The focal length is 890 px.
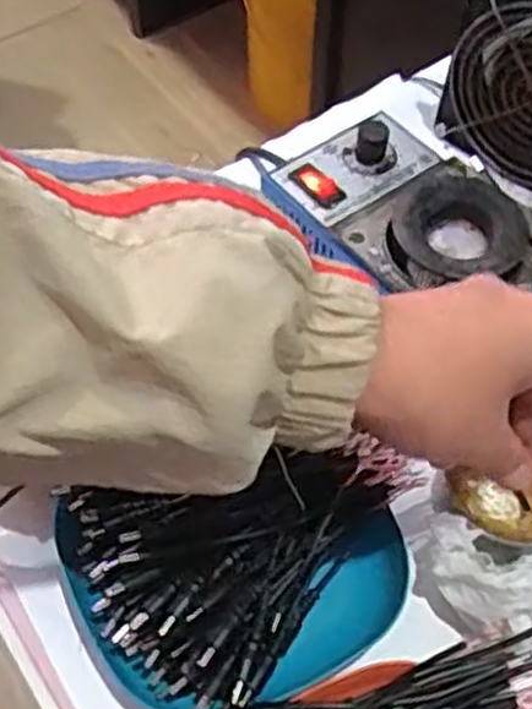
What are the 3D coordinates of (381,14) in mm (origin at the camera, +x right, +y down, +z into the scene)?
(114, -340, 904)

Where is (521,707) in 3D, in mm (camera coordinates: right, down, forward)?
(96, 134, 344)

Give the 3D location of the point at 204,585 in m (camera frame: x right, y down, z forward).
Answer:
(-0.025, 0.094, 0.358)

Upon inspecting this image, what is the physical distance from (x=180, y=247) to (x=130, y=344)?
3.7 cm

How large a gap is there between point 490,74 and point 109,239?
327 millimetres

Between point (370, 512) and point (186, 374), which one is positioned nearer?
point (186, 374)

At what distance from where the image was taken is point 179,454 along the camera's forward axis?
0.27 m

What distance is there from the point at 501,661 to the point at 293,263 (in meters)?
0.19

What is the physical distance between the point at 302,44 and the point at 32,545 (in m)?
1.06

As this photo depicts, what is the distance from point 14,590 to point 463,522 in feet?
0.67

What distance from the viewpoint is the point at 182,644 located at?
355 mm

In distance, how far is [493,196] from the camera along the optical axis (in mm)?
475

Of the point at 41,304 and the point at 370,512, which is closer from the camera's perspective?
the point at 41,304

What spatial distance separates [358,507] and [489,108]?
0.919 feet

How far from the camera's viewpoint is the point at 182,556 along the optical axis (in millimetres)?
360

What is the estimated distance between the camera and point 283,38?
1306 mm

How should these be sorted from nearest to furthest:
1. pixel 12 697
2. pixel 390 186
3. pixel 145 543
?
pixel 145 543, pixel 390 186, pixel 12 697

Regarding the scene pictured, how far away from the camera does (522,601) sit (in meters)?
0.37

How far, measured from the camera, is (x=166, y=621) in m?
0.35

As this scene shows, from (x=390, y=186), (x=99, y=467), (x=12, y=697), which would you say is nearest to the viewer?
(x=99, y=467)

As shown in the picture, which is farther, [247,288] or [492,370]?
[492,370]

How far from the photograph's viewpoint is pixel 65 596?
39.4 centimetres

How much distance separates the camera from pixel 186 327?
252mm
